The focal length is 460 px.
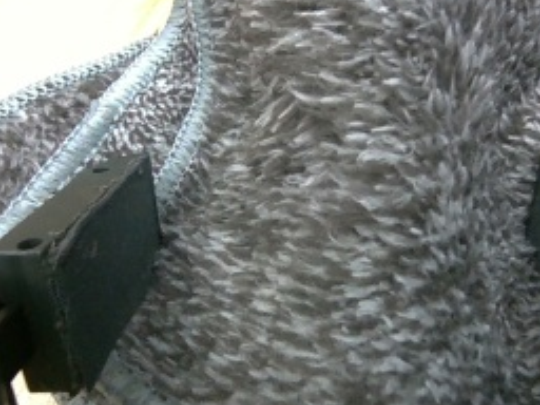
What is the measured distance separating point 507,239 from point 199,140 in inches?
2.89

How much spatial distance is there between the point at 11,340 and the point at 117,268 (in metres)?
0.021

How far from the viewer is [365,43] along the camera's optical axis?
0.094 m

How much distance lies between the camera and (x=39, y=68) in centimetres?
12.7

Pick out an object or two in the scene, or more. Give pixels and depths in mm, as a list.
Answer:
- grey cloth [370, 150]: 94 mm

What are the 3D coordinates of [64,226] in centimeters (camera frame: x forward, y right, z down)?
(7.1, -3.0, 0.4)

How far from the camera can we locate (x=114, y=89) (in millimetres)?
115

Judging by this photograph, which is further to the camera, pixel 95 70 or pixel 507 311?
pixel 95 70

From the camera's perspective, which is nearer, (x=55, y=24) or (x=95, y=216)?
(x=95, y=216)

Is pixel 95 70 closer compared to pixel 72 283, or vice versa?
pixel 72 283

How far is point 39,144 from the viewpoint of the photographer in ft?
0.372

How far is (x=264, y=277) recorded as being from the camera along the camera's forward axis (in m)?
0.097

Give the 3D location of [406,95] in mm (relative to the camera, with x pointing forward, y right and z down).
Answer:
(94, 29, -22)

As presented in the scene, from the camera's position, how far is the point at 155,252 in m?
0.100

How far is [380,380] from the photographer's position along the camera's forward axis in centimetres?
8.6

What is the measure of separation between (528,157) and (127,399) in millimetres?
99

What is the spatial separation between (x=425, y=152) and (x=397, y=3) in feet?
0.103

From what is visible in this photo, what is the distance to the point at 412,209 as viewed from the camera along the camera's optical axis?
0.304ft
